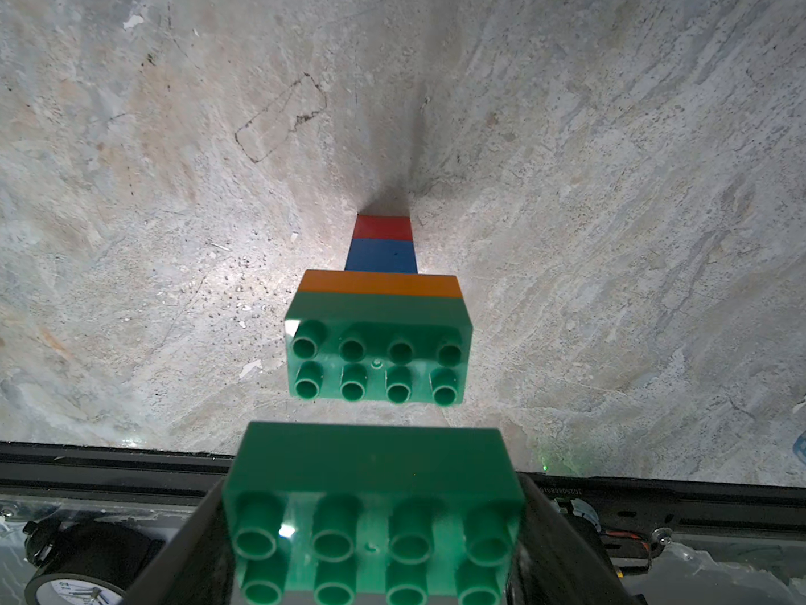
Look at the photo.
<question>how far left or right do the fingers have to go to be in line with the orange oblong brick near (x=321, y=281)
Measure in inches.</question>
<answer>0.8 left</answer>
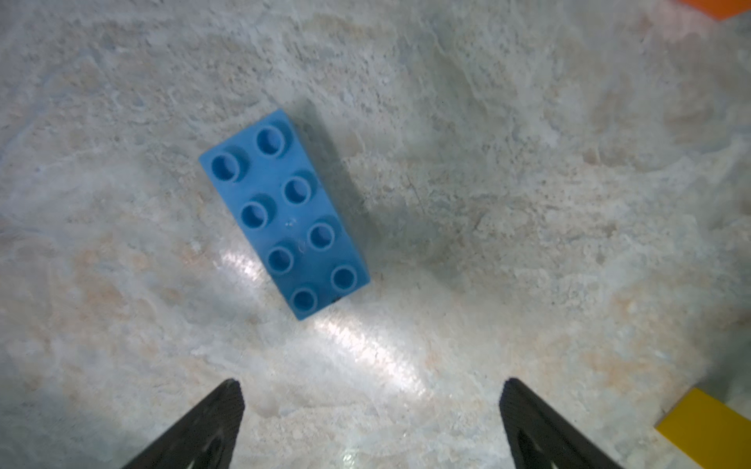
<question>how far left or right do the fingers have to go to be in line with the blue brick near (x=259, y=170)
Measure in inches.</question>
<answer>1.5 left</answer>
